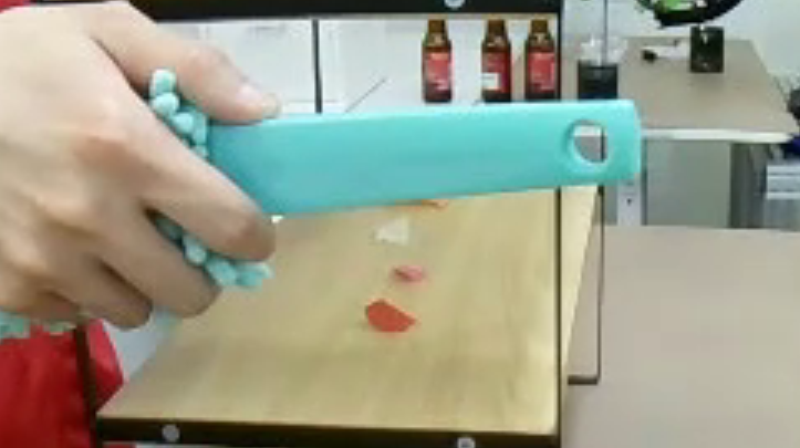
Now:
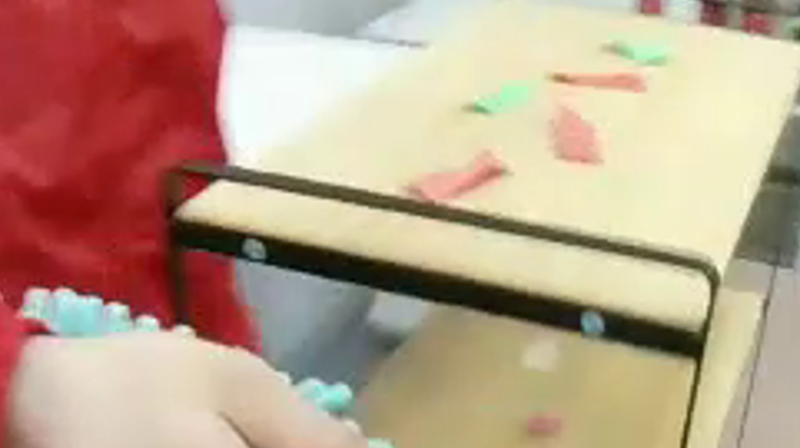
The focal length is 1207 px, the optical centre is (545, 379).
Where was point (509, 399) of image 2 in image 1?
[371, 265]
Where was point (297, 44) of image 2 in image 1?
hidden
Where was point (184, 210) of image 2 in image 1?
out of view
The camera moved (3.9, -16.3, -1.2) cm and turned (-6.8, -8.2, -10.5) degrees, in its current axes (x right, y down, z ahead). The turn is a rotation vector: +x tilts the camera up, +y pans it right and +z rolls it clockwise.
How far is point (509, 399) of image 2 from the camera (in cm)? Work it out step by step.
Same point in image 1: (371, 265)
Lens distortion: small
Without the rotation = (371, 265) rotated by (6.8, 8.2, 10.5) degrees = (580, 106)
Parallax in y = 106 - 399 = -293 px
Pixels from centre = 106 - 379 = -273 px
Depth = (focal length * move down - pixels from centre * move ahead) / parallax = (1207 * (-16.3) - (-273) * (-1.2)) / (-293) = (-19674.1 - 327.6) / (-293) = -20001.7 / (-293) = 68.3 cm
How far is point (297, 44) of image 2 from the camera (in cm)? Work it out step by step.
Same point in image 1: hidden, so can't triangulate
Estimated depth ~ 176.3 cm
